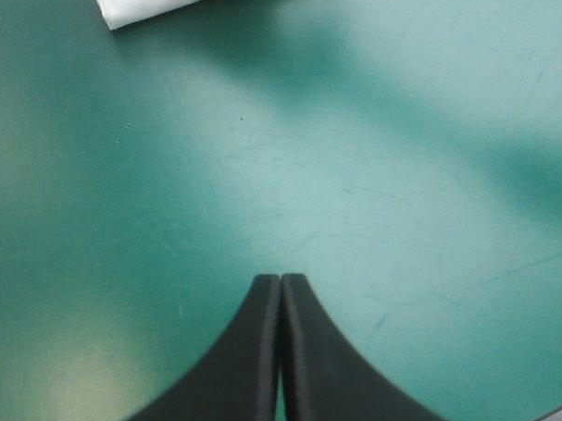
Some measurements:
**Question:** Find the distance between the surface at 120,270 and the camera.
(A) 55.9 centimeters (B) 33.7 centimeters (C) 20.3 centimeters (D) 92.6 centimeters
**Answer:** B

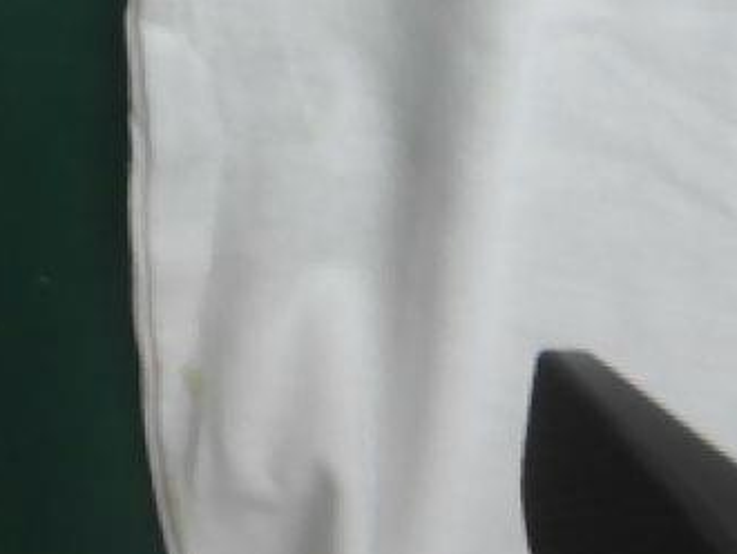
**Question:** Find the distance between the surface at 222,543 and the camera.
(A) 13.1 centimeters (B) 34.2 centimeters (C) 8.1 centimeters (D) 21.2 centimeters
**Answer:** D

